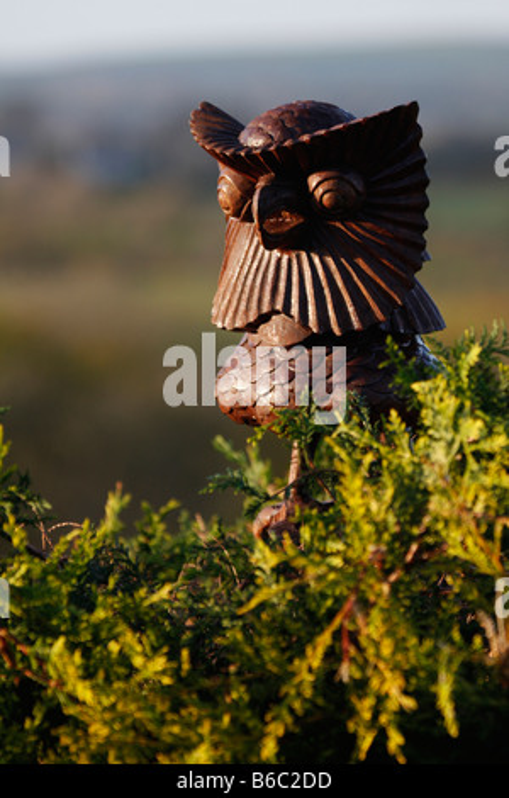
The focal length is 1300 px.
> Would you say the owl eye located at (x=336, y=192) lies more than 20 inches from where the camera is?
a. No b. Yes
b.
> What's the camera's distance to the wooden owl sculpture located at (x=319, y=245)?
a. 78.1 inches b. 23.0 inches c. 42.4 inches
c.
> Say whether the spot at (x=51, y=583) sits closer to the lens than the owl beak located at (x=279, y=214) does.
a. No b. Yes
b.
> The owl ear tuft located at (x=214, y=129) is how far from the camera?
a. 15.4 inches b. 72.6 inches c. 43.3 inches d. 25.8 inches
c.
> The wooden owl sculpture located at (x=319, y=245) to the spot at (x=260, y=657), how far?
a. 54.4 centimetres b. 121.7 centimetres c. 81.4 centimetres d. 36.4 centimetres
d.
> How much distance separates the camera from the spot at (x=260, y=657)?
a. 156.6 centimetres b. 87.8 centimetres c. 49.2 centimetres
b.
